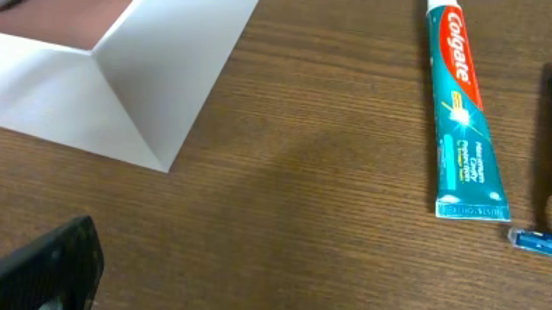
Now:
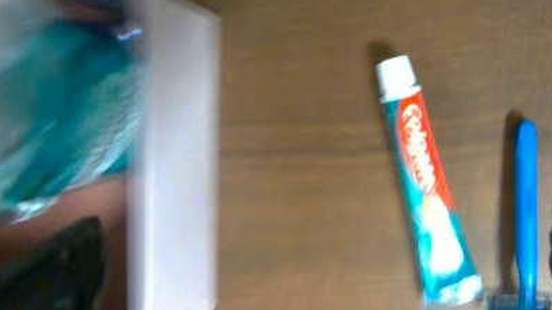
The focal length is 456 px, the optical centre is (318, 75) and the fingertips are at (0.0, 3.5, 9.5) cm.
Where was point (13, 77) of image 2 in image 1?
out of view
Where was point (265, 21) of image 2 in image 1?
out of view
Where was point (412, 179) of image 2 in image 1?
[445, 68]
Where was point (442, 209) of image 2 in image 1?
[473, 107]
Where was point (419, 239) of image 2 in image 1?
[443, 134]
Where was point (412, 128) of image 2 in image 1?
[451, 30]
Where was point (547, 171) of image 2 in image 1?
out of view
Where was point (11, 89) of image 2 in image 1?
out of view
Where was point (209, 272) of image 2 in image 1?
[192, 121]
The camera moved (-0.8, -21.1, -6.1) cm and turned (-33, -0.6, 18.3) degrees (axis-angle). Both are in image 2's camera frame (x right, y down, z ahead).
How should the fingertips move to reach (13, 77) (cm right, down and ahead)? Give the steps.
Same point in image 1: out of view, so can't triangulate
Depth by eye ≈ 16.7 cm
Right of the camera = (x - centre x) × depth / focal length = (13 - 318) × 16.7 / 456 = -11.2 cm
Down from the camera = (y - centre y) × depth / focal length = (77 - 75) × 16.7 / 456 = 0.1 cm
Offset = (right, down, depth) - fingertips = (-11.2, 0.1, 16.7) - (0.0, 3.5, 9.5) = (-11.2, -3.4, 7.2) cm
Between the fingers? no
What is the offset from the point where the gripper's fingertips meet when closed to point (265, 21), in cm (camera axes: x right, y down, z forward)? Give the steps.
Same point in image 1: out of view, so can't triangulate
Depth by eye ≈ 29.4 cm
Right of the camera = (x - centre x) × depth / focal length = (265 - 318) × 29.4 / 456 = -3.4 cm
Down from the camera = (y - centre y) × depth / focal length = (21 - 75) × 29.4 / 456 = -3.5 cm
Offset = (right, down, depth) - fingertips = (-3.4, -3.5, 29.4) - (0.0, 3.5, 9.5) = (-3.4, -7.0, 19.9) cm
Between the fingers? no
